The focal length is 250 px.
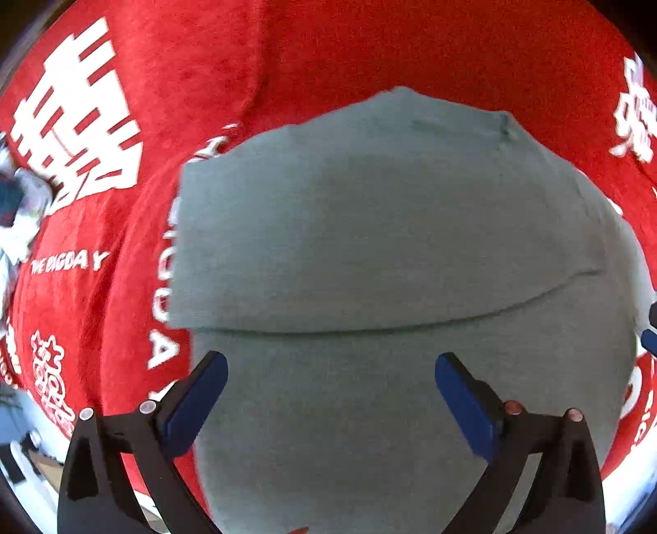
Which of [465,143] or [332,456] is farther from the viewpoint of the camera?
[465,143]

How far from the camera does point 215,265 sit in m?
0.18

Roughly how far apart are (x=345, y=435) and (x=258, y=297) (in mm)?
112

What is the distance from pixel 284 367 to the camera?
6.38 inches

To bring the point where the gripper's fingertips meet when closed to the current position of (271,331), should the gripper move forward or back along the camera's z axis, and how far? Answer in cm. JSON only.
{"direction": "forward", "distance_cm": 3.6}

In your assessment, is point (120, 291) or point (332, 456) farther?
point (120, 291)

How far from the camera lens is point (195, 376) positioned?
85 mm

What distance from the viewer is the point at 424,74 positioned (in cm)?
22.8

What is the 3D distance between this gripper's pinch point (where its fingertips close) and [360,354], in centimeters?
3.8

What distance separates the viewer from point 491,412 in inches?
2.46

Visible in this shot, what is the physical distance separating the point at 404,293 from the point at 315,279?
6.0 cm

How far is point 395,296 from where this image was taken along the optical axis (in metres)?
0.16

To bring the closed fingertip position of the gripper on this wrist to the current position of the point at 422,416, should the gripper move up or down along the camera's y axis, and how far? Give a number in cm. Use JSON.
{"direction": "down", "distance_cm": 5.7}

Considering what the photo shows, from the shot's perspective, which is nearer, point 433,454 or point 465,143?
point 433,454

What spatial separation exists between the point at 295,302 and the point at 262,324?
0.091 ft

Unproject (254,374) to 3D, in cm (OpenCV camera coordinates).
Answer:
(-5.3, 6.5, 16.3)

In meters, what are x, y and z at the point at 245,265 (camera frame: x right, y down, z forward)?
(-0.062, -0.011, 0.178)

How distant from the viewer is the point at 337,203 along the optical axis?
0.19 metres

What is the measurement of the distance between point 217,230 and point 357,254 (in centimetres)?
11.4

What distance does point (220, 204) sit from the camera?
0.20m

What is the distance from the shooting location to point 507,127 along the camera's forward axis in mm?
202

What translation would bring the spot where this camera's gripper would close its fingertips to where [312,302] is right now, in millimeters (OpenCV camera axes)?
(-11, -20, 36)

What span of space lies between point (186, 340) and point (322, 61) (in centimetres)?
36.0

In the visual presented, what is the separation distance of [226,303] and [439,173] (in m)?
0.20

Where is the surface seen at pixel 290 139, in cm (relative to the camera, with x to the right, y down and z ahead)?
(-3.7, -13.2, 21.0)
